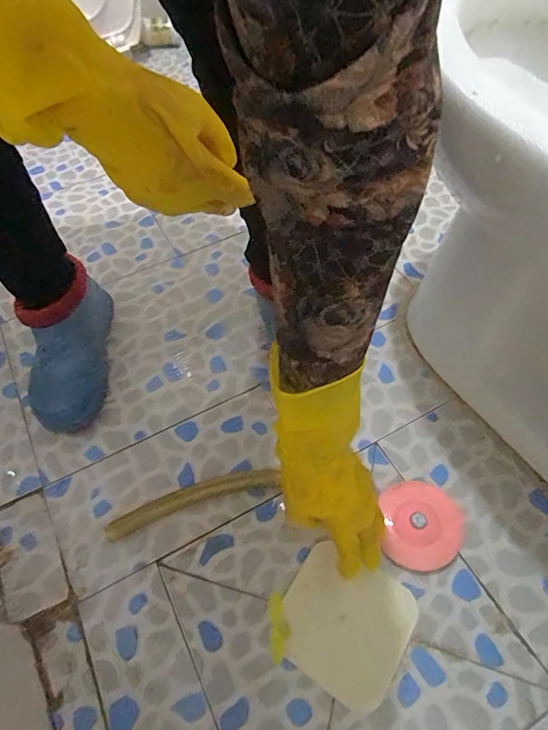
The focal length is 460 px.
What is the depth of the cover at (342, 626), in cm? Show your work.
Edges: (382, 569), (318, 686)
True span ≈ 13.7 cm
Apparent span = √((382 - 318)² + (686 - 569)²) = 133 px
Depth = focal length × true span / apparent span = 460 × 13.7 / 133 = 47.4 cm
